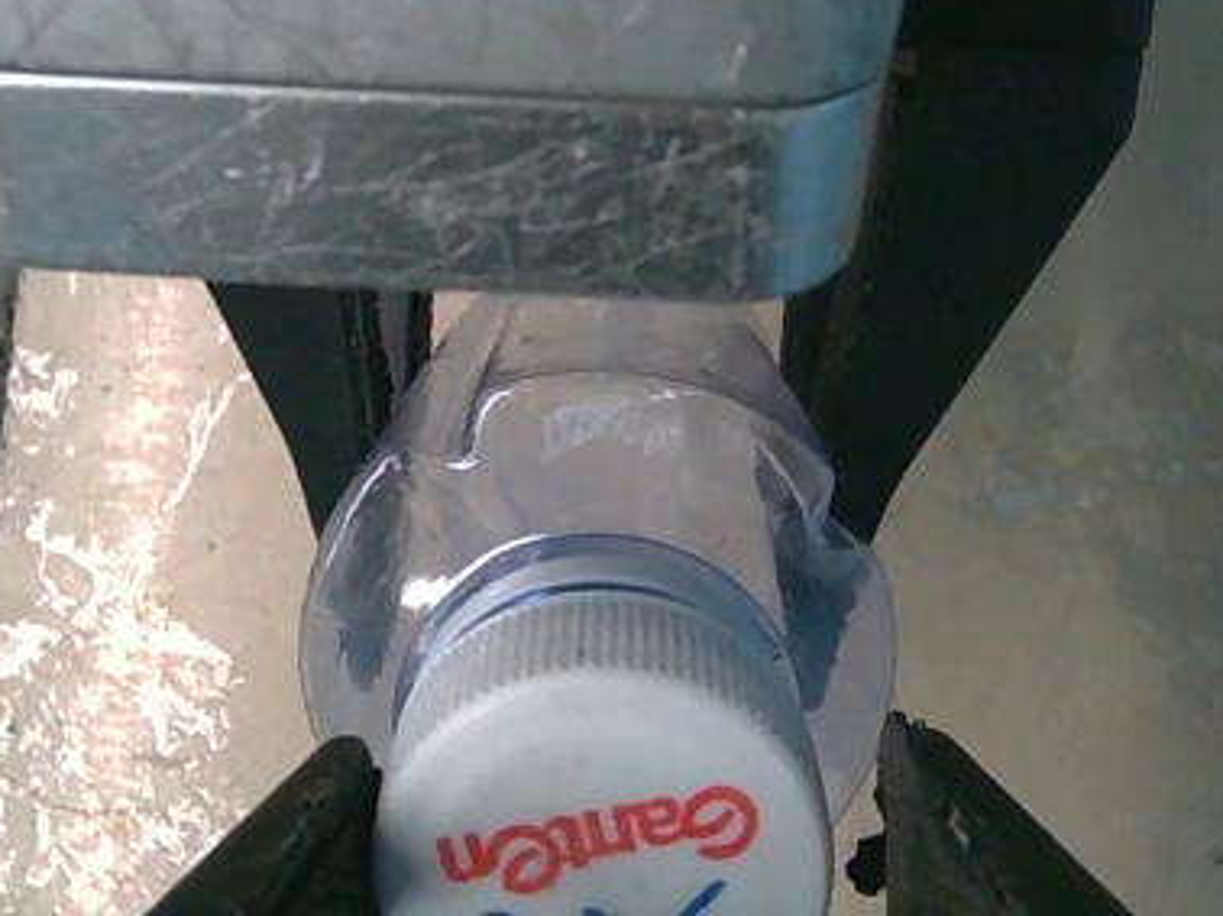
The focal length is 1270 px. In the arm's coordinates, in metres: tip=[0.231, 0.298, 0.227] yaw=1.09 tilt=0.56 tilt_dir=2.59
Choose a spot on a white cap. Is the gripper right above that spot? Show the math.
White cap: at (606, 843)
Spot straight below the gripper: (638, 797)
Gap right in the image ≈ -0.003 m
Gap up in the image ≈ -0.001 m
Image right, in the arm's axes = (cos(yaw), sin(yaw)) = (cos(1.09), sin(1.09)) = (0.462, 0.887)
Image up, in the arm's axes = (-sin(yaw), cos(yaw)) = (-0.887, 0.462)
Move = gap right * image right + gap up * image up = -0.003 * (0.462, 0.887) + (-0.001) * (-0.887, 0.462) = (0.000, -0.003) m
Target = tip + move = (0.231, 0.298) + (0.000, -0.003) = (0.231, 0.295) m
Distance to move = sqrt(0.000^2 + (-0.003)^2) = 0.003 m
Lined up (within 0.02 m)? 0.003 < 0.02, so yes
